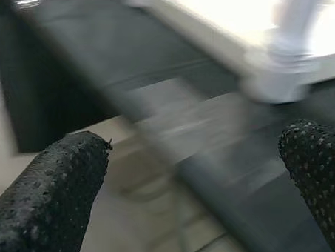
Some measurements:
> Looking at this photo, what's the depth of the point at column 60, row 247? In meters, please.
0.070 m
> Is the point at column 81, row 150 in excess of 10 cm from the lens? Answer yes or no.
No
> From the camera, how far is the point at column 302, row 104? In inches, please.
10.1 in
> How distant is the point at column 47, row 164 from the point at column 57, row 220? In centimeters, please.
1.5 cm
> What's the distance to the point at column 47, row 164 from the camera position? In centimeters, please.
7.6 cm
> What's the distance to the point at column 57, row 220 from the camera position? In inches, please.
2.7 in
